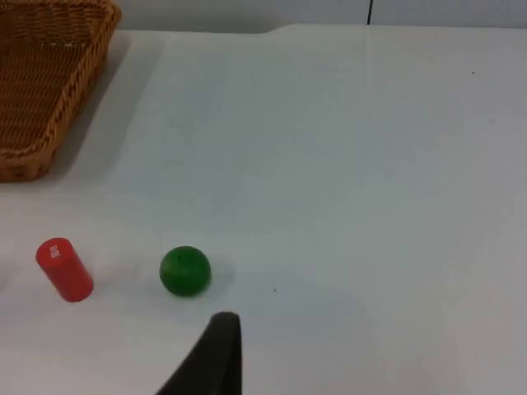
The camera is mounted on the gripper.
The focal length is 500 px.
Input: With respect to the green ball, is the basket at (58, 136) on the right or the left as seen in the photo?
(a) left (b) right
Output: (a)
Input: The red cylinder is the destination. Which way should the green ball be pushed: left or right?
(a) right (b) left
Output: (b)
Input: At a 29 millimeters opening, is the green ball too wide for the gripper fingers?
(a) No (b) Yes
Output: (b)
